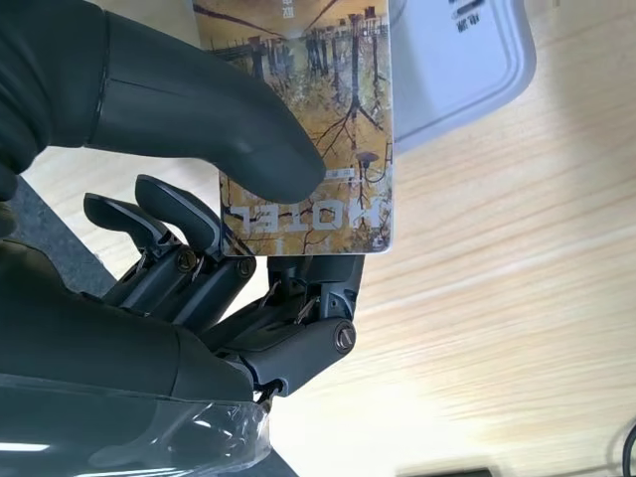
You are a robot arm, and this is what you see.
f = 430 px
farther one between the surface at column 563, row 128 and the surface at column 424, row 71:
surface at column 563, row 128
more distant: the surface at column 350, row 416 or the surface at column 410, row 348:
surface at column 350, row 416
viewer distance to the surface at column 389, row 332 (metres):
0.25
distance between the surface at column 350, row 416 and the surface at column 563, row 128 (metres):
0.22
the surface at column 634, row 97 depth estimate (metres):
0.17
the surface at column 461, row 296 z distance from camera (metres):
0.23
